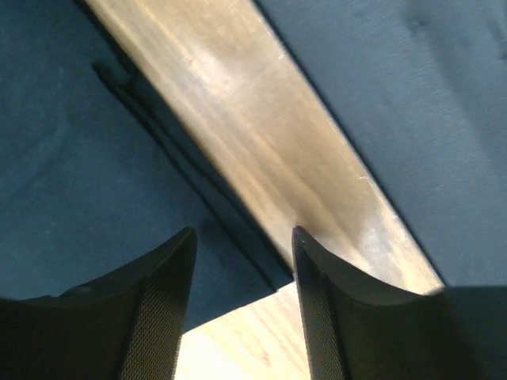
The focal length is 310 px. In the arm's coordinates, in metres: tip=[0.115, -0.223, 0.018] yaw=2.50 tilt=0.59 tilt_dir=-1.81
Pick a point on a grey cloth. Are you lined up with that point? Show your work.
Grey cloth: pixel (93, 194)
Where the gripper would land: (248, 220)
Gap right in the image ~ -0.088 m
Gap up in the image ~ 0.008 m
Image right, in the arm's axes = (cos(yaw), sin(yaw)) = (cos(2.50), sin(2.50)) = (-0.801, 0.598)
Image up, in the arm's axes = (-sin(yaw), cos(yaw)) = (-0.598, -0.801)
Move = gap right * image right + gap up * image up = -0.088 * (-0.801, 0.598) + 0.008 * (-0.598, -0.801) = (0.066, -0.059) m
New position = tip + move = (0.115, -0.223) + (0.066, -0.059) = (0.181, -0.282) m
Distance to move = sqrt(0.066**2 + (-0.059)**2) = 0.089 m
Lined up (within 0.02 m)? 0.089 >= 0.02, so no
